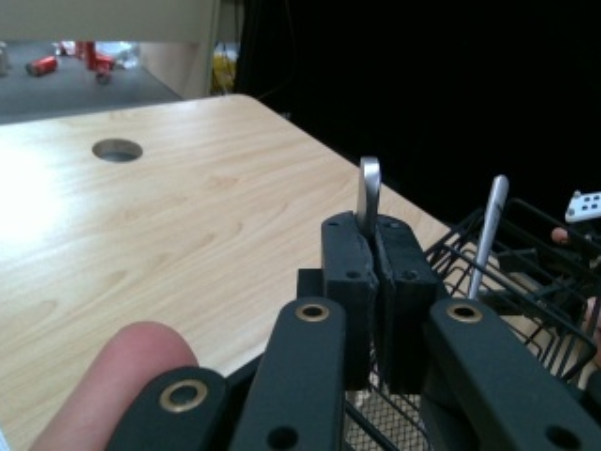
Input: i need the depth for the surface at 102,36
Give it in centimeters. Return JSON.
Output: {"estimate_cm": 157}
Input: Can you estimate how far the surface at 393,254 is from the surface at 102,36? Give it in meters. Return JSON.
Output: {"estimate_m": 1.82}
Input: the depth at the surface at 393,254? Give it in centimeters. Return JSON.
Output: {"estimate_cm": 9}
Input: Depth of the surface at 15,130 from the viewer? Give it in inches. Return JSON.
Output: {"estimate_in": 17}
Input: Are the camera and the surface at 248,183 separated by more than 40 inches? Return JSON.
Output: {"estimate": false}
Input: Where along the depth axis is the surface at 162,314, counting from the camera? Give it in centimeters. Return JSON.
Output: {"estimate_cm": 30}
